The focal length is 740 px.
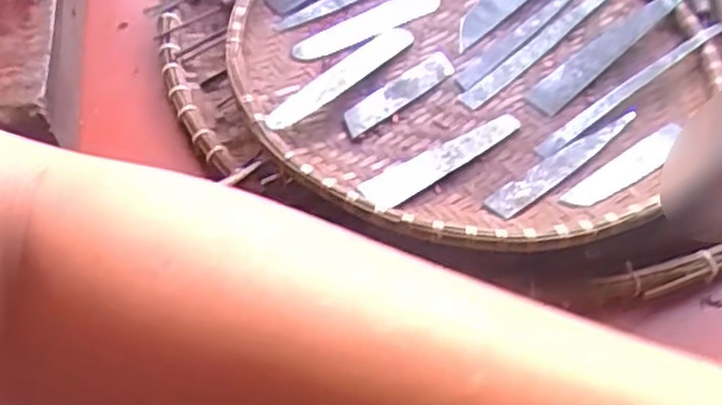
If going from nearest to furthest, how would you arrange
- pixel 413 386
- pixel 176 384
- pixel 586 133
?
pixel 413 386
pixel 176 384
pixel 586 133

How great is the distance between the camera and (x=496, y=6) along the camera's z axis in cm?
54.4

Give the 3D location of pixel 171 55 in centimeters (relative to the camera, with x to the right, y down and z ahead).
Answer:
(-14.3, -11.2, 55.9)

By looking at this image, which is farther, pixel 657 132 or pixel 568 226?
pixel 657 132

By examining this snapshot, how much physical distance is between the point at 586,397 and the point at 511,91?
0.39 meters

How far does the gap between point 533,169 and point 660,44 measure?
14.8 cm

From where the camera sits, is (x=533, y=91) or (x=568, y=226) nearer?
(x=568, y=226)

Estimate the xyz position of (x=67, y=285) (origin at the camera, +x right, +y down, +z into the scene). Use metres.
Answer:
(-0.072, 0.020, 0.181)

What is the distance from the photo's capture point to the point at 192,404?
178 mm

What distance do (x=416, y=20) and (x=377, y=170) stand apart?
14.1 cm

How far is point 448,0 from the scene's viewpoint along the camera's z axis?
21.69 inches

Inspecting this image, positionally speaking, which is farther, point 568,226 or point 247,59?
point 247,59

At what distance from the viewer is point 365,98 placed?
0.49 m

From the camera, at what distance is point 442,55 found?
527 millimetres

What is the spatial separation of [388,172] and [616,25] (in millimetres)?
218

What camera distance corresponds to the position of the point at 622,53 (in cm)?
52.1

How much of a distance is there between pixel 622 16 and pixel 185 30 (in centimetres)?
33.4

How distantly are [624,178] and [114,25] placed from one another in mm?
425

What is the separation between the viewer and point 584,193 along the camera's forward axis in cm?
45.2

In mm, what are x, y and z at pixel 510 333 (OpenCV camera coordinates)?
(30, 27, 151)

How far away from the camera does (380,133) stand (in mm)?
480

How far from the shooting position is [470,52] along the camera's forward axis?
1.729ft

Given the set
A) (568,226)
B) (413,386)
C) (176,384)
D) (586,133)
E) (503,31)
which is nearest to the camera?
(413,386)
